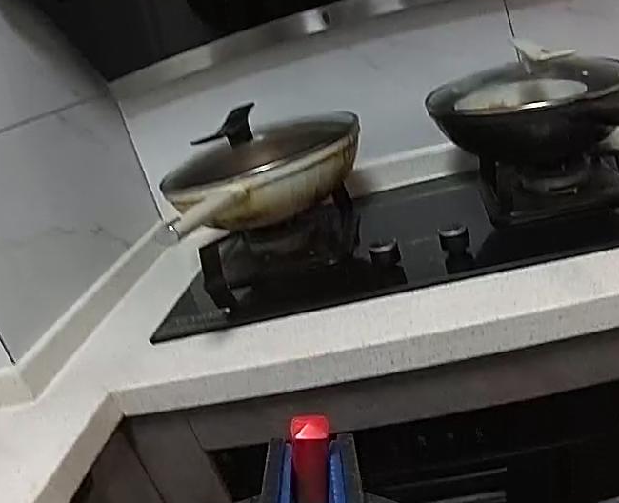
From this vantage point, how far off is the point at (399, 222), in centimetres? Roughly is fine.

92cm

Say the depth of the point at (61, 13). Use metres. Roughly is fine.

0.94m

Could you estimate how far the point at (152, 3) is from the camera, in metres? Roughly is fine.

0.95m

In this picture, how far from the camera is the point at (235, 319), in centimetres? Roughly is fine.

77cm

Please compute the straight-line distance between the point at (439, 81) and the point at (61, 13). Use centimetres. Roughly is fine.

70cm

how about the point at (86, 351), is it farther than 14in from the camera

yes

